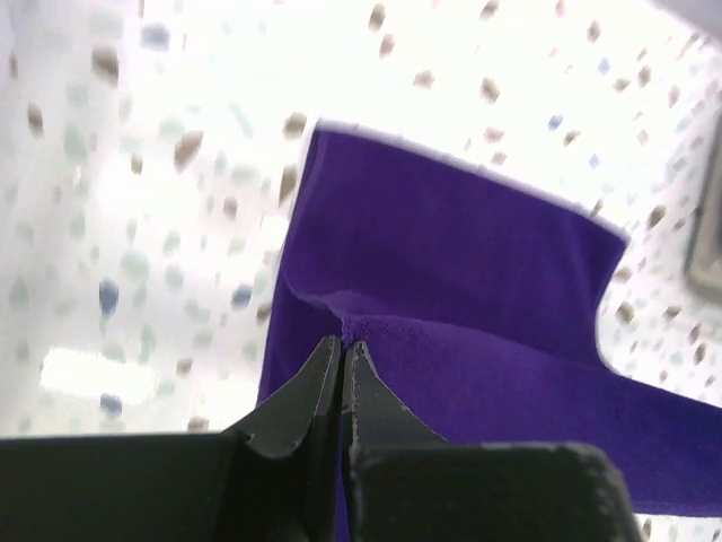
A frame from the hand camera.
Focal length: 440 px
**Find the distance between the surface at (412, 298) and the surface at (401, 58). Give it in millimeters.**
around 195 mm

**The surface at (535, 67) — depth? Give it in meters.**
around 0.392 m

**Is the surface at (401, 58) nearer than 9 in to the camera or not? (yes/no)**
no

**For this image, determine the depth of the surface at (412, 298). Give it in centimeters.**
around 35.5 cm

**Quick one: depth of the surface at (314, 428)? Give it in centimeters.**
around 7.7 cm

